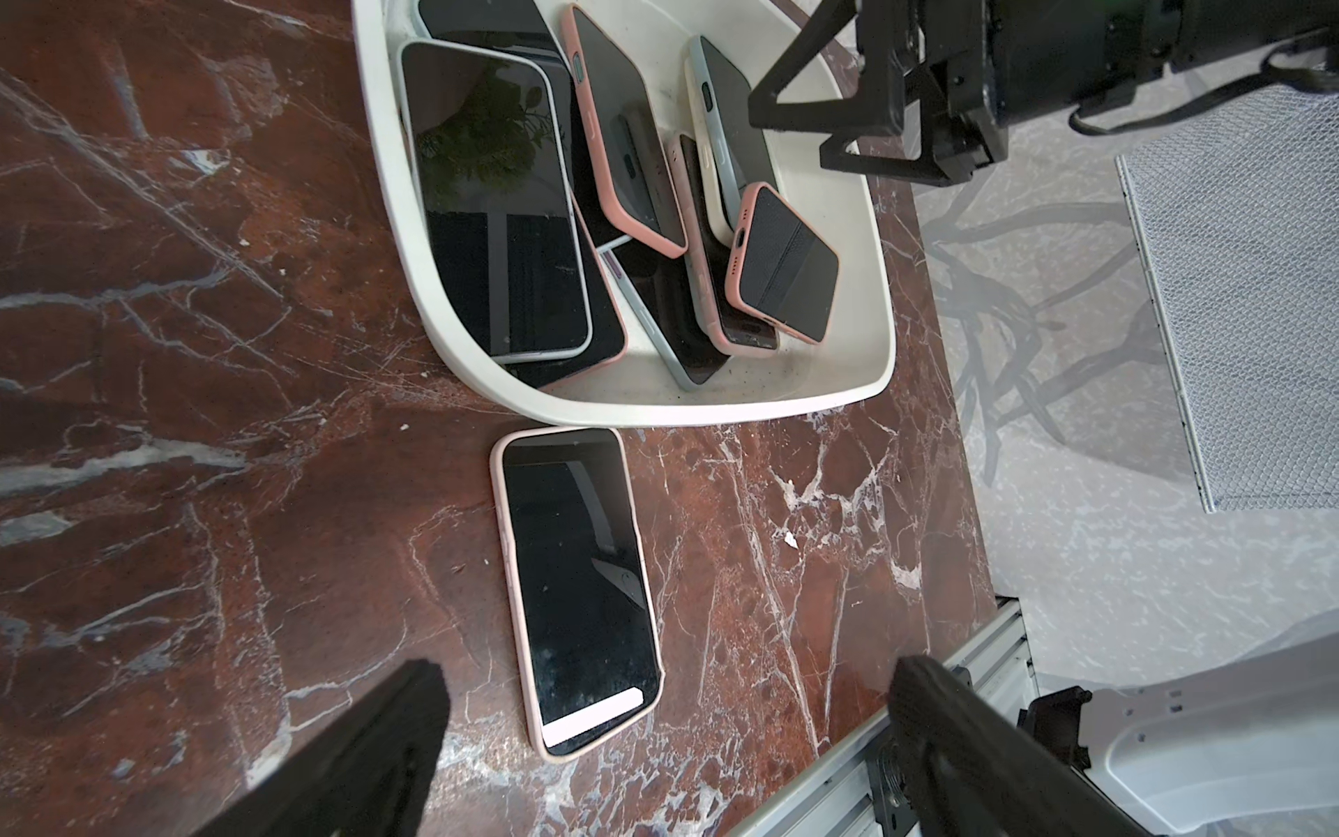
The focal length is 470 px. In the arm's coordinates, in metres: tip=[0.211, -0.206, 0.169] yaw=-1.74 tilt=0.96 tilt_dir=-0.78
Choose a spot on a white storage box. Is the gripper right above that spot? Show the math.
White storage box: pixel (830, 196)
Spot straight below the gripper: (447, 613)
Offset right in the picture ≈ 0.261 m
Offset up in the picture ≈ 0.302 m
Picture right, in the arm's axes = (cos(yaw), sin(yaw)) = (cos(-1.74), sin(-1.74)) = (-0.168, -0.986)
Picture up, in the arm's axes = (-sin(yaw), cos(yaw)) = (0.986, -0.168)
Move = offset right · picture right + offset up · picture up = 0.261 · (-0.168, -0.986) + 0.302 · (0.986, -0.168) = (0.254, -0.308) m
Goal = tip + move = (0.211, -0.206) + (0.254, -0.308) = (0.465, -0.514) m
Distance to move = √(0.254² + (-0.308)²) = 0.399 m
Lined up (within 0.02 m)? 0.399 ≥ 0.02, so no
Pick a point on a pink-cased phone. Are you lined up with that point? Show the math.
Pink-cased phone: pixel (527, 678)
Spot straight below the gripper: (447, 613)
Offset right in the picture ≈ 0.036 m
Offset up in the picture ≈ -0.028 m
Picture right, in the arm's axes = (cos(yaw), sin(yaw)) = (cos(-1.74), sin(-1.74)) = (-0.168, -0.986)
Picture up, in the arm's axes = (-sin(yaw), cos(yaw)) = (0.986, -0.168)
Move = offset right · picture right + offset up · picture up = 0.036 · (-0.168, -0.986) + (-0.028) · (0.986, -0.168) = (-0.034, -0.031) m
Goal = tip + move = (0.211, -0.206) + (-0.034, -0.031) = (0.177, -0.237) m
Distance to move = √((-0.034)² + (-0.031)²) = 0.046 m
Lined up (within 0.02 m)? 0.046 ≥ 0.02, so no
